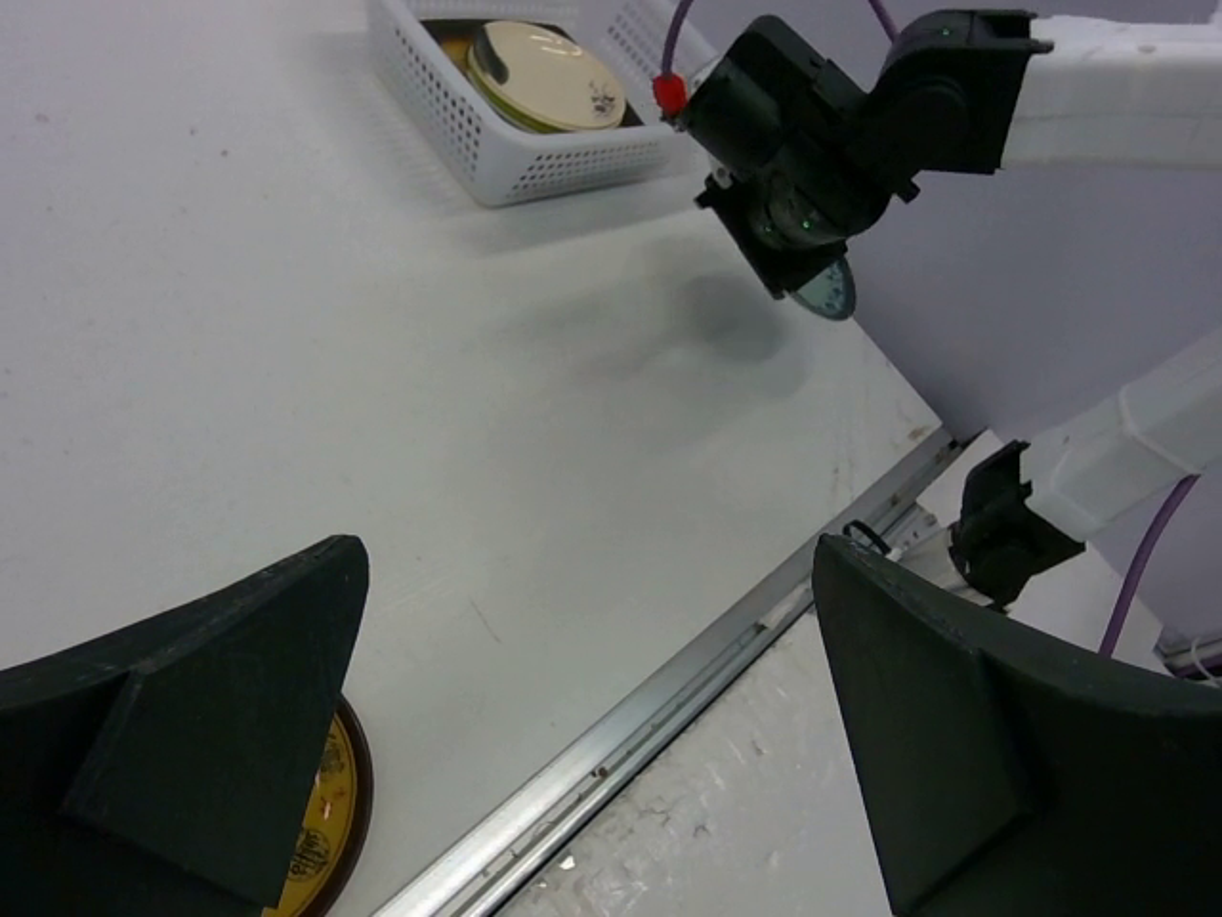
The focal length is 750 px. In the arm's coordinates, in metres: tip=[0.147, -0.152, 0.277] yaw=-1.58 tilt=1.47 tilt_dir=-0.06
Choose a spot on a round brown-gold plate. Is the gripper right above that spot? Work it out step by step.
Round brown-gold plate: pixel (329, 841)
Going straight down, the gripper lands at: (350, 786)
Gap right in the image ≈ -0.005 m
Gap up in the image ≈ -0.025 m
Image right, in the arm's axes = (cos(yaw), sin(yaw)) = (cos(-1.58), sin(-1.58)) = (-0.009, -1.000)
Image up, in the arm's axes = (-sin(yaw), cos(yaw)) = (1.000, -0.009)
Move = gap right * image right + gap up * image up = -0.005 * (-0.009, -1.000) + (-0.025) * (1.000, -0.009) = (-0.025, 0.005) m
New position = tip + move = (0.147, -0.152) + (-0.025, 0.005) = (0.122, -0.147) m
Length of the move = sqrt((-0.025)^2 + 0.005^2) = 0.025 m
Lined up (within 0.02 m)? 0.025 >= 0.02, so no
